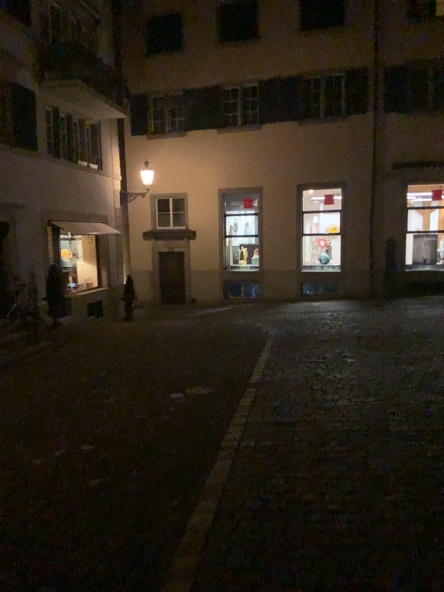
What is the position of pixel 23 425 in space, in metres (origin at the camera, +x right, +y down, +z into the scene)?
(-1.81, 1.25, 4.50)

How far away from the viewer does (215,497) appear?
127 inches

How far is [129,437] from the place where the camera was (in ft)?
14.1

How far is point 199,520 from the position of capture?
2.95 meters

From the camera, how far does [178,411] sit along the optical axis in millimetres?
4980

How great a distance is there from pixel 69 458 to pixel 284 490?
172cm

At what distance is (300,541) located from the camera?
106 inches

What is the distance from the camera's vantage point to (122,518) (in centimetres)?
299

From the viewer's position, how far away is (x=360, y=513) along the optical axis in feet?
9.64

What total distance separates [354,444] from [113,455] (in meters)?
1.95

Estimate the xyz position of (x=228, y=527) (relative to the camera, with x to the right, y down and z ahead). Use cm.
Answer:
(5, 138, 286)

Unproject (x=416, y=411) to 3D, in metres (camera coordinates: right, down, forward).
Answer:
(1.88, 1.18, 4.73)

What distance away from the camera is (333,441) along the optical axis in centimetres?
410

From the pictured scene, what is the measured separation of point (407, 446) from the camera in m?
3.94
